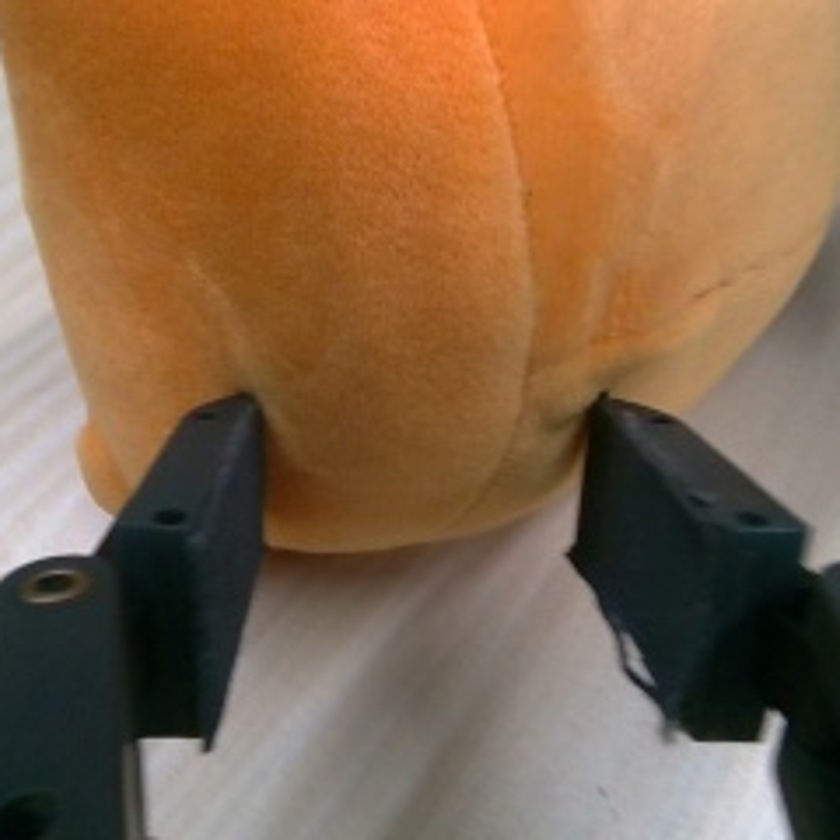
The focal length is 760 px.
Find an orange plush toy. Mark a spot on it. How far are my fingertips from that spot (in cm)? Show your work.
Where the fingertips would meet: at (425, 470), depth: about 11.4 cm
Orange plush toy: at (407, 225), depth: about 8.9 cm
Forward = object depth - fingertip depth = 8.9 - 11.4 = -2.5 cm
Right of the fingertips: about -0.4 cm
Down from the fingertips: about -3.0 cm
Straight-line distance = sqrt(forward^2 + right^2 + down^2) = sqrt((-2.5)^2 + (-0.4)^2 + (-3.0)^2) = 3.9 cm
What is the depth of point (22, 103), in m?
0.084
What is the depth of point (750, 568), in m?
0.070
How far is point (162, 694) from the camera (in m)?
0.075
